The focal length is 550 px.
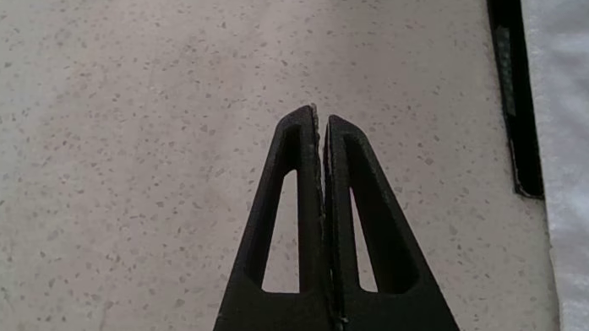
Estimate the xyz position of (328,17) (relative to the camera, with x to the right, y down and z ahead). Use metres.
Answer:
(0.022, -0.100, 0.369)

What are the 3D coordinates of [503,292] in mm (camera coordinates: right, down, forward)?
(108, 66, 294)

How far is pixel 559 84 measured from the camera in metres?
0.343

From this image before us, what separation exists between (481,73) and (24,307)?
0.985 feet

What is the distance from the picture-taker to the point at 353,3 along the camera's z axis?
0.376 m

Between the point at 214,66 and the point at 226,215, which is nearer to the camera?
the point at 226,215

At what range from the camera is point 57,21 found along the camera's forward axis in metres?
0.358

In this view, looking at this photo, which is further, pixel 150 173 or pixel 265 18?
pixel 265 18

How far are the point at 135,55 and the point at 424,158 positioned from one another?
19.2cm

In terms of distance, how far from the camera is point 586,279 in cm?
29.6

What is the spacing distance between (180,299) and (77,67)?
0.166 meters

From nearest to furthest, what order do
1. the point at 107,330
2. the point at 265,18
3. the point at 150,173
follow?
the point at 107,330 < the point at 150,173 < the point at 265,18

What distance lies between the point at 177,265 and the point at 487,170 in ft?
0.601

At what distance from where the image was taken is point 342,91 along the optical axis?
344 millimetres

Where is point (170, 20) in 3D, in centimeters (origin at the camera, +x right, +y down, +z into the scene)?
(-8.4, -9.7, 36.3)

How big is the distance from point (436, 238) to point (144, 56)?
0.211 meters

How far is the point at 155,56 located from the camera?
349 mm

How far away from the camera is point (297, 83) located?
1.131 feet

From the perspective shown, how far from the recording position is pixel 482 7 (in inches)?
14.95

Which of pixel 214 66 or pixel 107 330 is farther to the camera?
pixel 214 66

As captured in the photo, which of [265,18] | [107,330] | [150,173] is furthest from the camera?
[265,18]

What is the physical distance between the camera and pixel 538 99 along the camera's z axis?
0.337 m

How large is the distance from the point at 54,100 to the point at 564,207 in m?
0.305
